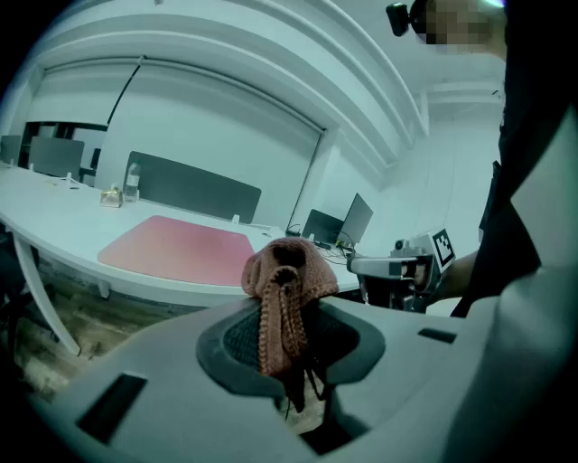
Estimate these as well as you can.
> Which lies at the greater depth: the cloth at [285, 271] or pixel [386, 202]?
pixel [386, 202]
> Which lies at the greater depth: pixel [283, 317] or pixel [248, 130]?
pixel [248, 130]
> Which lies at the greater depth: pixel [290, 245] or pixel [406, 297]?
pixel [406, 297]
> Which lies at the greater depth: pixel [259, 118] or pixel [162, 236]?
pixel [259, 118]
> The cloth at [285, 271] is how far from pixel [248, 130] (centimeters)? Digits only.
119.6
